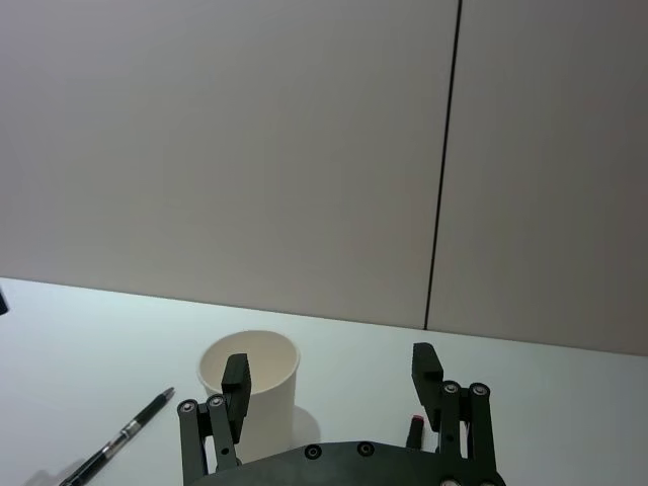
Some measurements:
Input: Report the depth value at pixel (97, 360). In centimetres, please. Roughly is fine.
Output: 53 cm.
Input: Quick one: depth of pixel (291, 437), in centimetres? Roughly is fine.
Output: 41 cm.
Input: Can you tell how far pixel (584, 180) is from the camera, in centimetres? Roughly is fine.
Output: 44 cm.
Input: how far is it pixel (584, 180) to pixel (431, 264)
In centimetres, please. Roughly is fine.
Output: 20 cm.
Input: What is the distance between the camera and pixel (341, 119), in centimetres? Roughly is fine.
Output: 49 cm.
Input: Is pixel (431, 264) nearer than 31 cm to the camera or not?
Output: No.
